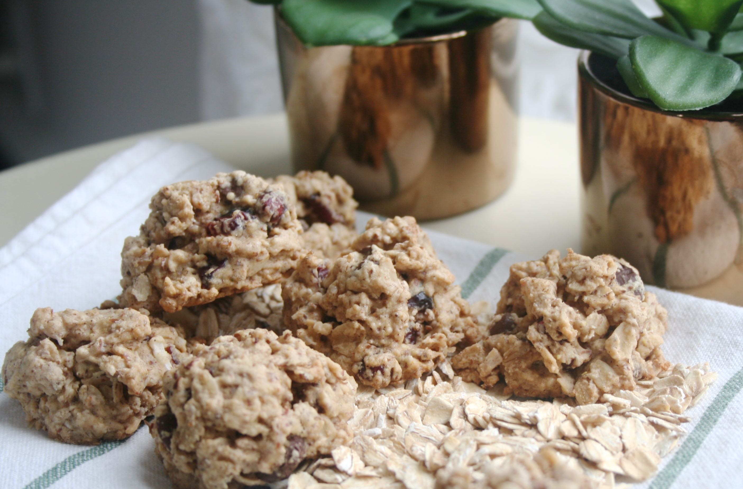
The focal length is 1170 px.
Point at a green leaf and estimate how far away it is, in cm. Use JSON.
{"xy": [580, 37], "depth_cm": 38.8}
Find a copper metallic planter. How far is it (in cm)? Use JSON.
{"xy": [407, 117], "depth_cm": 43.3}
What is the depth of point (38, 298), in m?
0.39
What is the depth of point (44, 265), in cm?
40.3
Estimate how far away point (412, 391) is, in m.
0.35
